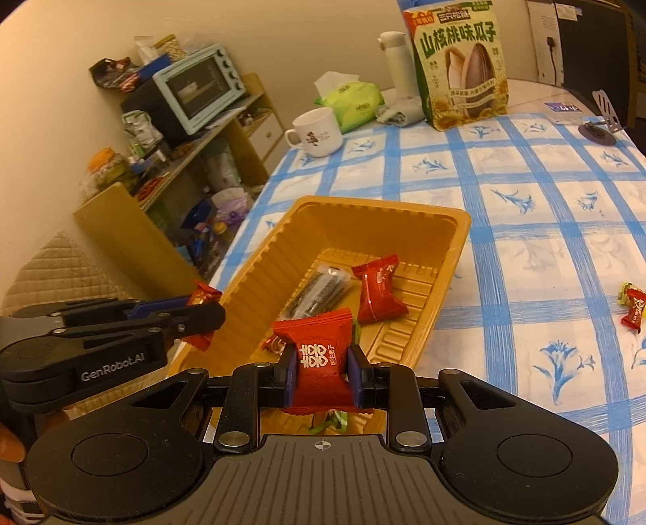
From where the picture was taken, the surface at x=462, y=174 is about 39.6 centimeters away.
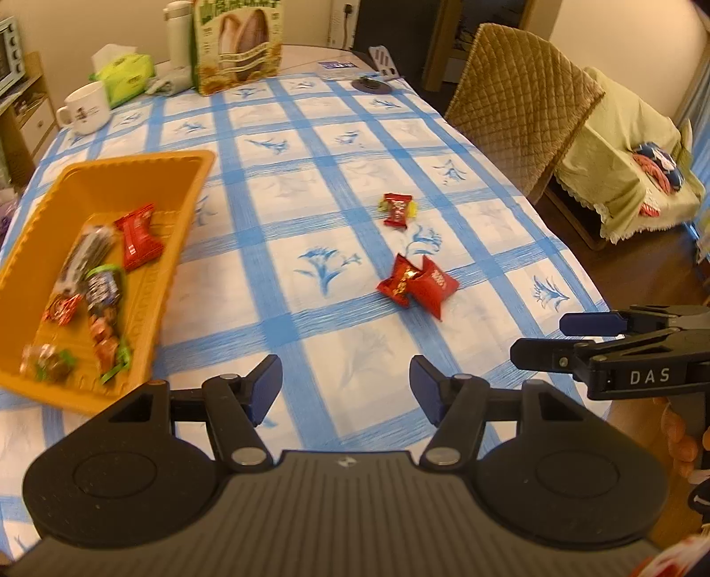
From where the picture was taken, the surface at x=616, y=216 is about 134.7 centimeters away.
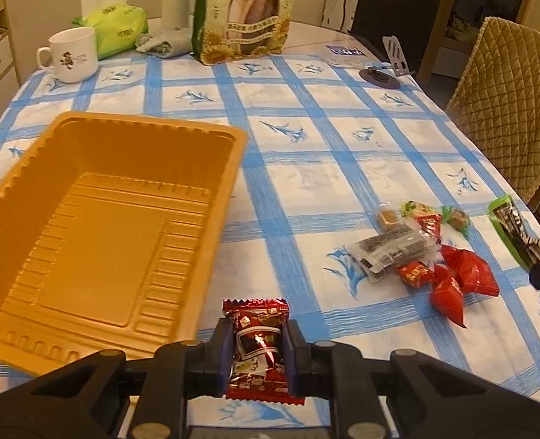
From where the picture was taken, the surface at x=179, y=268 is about 30.9 centimeters away.
